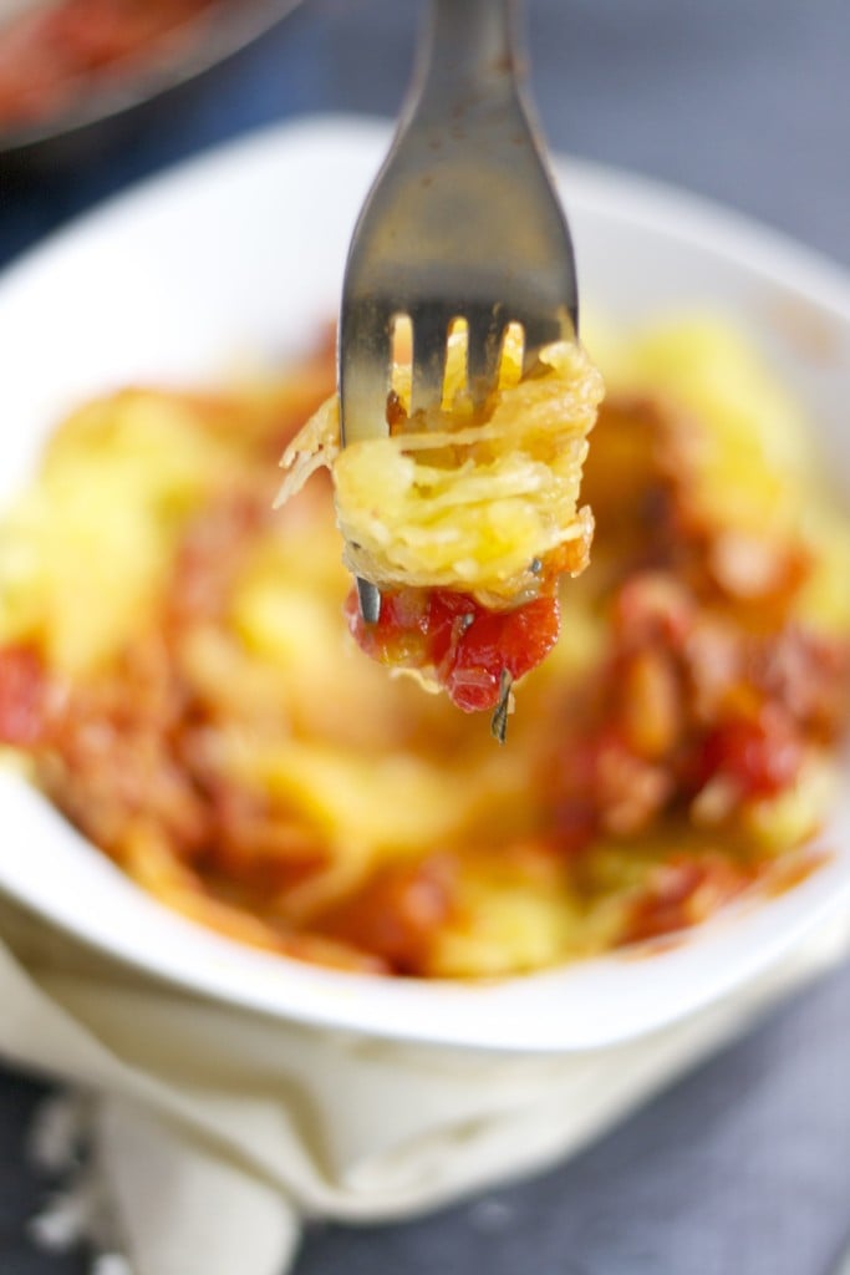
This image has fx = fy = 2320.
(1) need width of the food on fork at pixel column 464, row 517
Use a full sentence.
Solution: The food on fork at pixel column 464, row 517 is roughly 3.3 cm across.
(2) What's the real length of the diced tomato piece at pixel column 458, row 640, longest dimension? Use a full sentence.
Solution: Taking its longest dimension, the diced tomato piece at pixel column 458, row 640 measures about 2.2 cm.
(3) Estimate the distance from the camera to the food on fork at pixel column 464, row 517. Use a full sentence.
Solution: By my estimate, the food on fork at pixel column 464, row 517 is 24.2 cm from the camera.
